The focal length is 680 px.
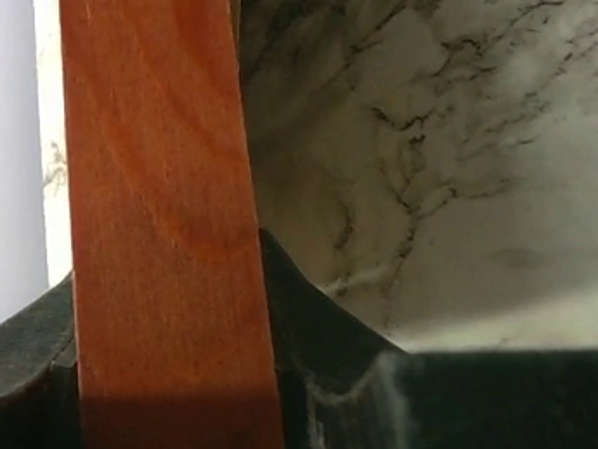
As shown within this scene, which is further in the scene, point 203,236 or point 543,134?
point 543,134

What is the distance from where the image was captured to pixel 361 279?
10.41 inches

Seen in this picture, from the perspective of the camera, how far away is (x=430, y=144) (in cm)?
23.0

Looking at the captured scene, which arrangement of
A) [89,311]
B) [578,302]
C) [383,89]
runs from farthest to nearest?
[383,89] > [578,302] > [89,311]

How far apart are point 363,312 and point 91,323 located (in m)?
0.19

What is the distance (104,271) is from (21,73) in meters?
0.77

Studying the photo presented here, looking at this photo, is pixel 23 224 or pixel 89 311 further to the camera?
pixel 23 224

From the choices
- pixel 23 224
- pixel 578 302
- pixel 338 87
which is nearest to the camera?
pixel 578 302

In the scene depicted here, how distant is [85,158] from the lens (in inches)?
3.25

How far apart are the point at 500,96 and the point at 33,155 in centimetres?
65.7

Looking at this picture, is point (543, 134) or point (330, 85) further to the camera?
point (330, 85)

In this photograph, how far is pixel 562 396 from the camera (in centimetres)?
3.5

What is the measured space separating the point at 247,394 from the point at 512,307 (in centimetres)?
14.3

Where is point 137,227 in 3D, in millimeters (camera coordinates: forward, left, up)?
(83, 20, 0)

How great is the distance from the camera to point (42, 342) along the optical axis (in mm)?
84

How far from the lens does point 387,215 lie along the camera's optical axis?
251 mm

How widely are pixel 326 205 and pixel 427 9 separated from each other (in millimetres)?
89

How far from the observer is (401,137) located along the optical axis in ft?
0.80

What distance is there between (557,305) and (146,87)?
14.7cm

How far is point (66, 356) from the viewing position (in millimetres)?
80

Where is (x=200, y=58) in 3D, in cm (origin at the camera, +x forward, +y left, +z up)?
(8.8, 1.3, 2.2)

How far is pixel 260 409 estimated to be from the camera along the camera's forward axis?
0.263 ft

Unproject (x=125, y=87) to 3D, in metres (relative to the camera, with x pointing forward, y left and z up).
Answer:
(0.085, 0.022, 0.018)
